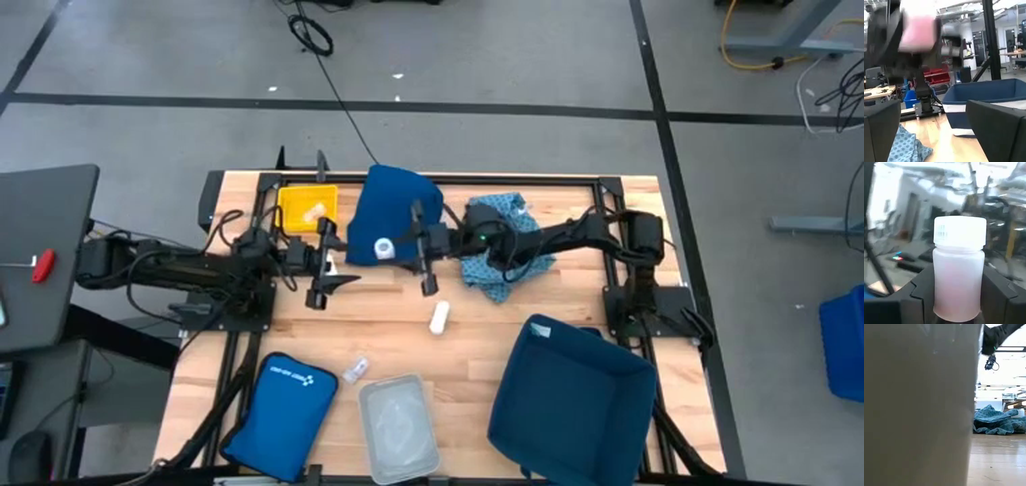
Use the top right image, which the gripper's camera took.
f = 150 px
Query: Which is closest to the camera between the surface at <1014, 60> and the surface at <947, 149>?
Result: The surface at <947, 149>.
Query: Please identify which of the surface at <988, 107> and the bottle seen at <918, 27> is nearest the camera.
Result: The surface at <988, 107>.
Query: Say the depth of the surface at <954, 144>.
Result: About 46.4 centimeters.
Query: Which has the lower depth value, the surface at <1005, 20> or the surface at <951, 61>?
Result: The surface at <951, 61>.
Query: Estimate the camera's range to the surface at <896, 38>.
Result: About 13.5 centimeters.
